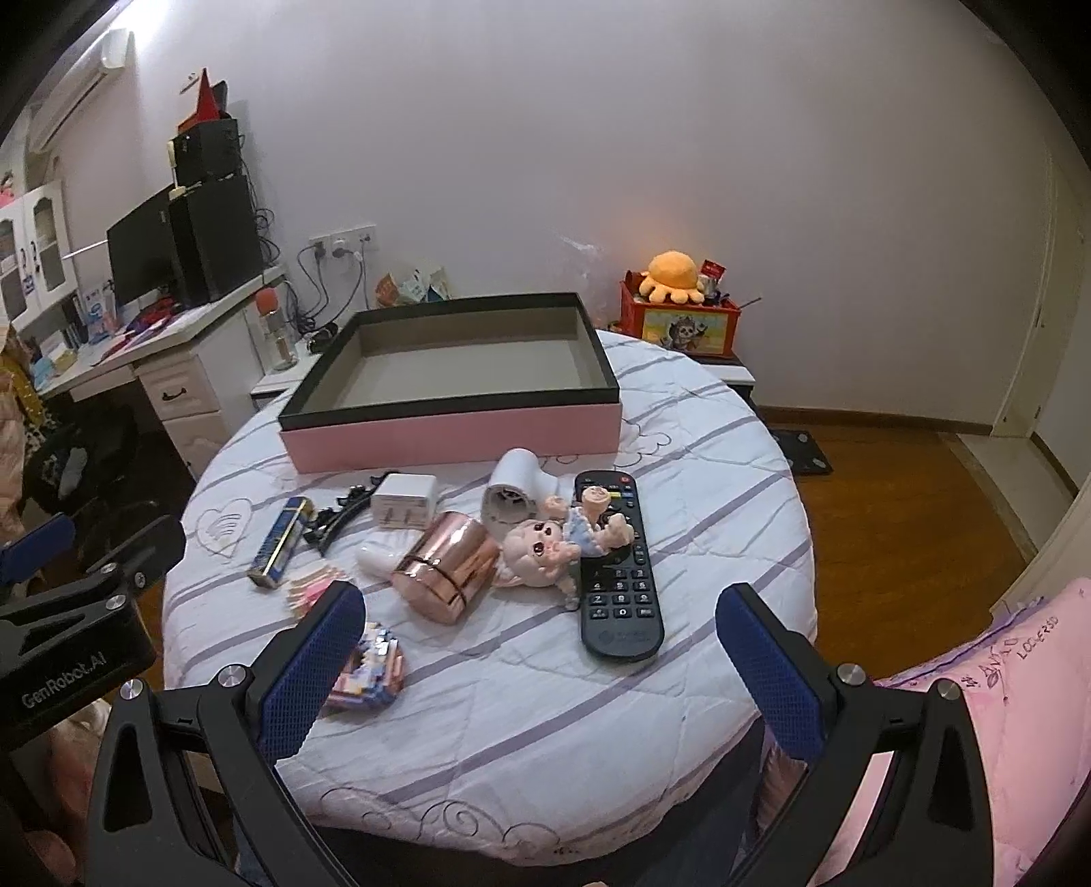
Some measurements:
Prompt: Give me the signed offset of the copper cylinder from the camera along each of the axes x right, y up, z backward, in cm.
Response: (-4.8, -5.3, -22.2)

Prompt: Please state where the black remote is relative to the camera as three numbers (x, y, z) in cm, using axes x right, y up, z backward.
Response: (4.5, -7.4, -22.2)

